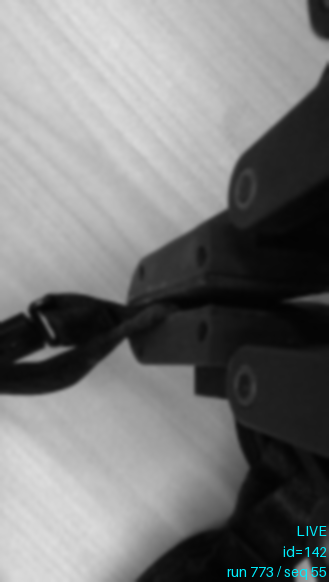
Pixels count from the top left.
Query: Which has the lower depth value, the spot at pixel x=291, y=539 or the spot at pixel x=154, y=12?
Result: the spot at pixel x=291, y=539
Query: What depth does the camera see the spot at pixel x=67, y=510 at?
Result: 13.2 centimetres
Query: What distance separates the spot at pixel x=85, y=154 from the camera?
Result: 13.9 centimetres
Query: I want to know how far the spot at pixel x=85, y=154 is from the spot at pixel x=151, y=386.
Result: 6.5 centimetres
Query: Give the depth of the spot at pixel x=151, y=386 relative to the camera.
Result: 13.4 centimetres
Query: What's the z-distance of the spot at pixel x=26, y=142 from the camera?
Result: 14.0 centimetres
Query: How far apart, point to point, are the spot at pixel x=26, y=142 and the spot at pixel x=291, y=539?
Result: 11.9 centimetres
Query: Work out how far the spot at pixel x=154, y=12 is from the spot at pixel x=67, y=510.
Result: 13.7 centimetres
